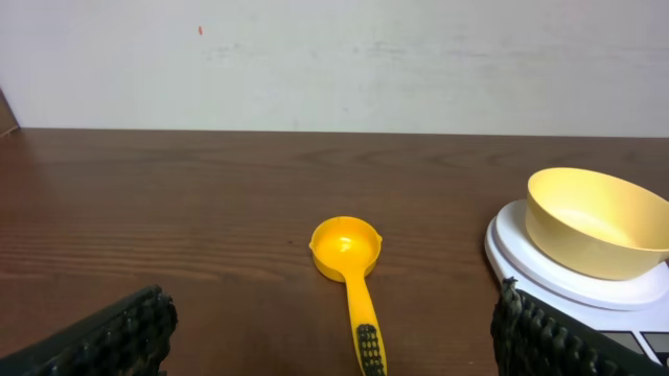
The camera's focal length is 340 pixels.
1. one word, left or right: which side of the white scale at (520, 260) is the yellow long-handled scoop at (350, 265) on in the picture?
left
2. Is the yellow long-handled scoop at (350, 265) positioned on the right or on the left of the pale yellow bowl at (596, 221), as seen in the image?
left
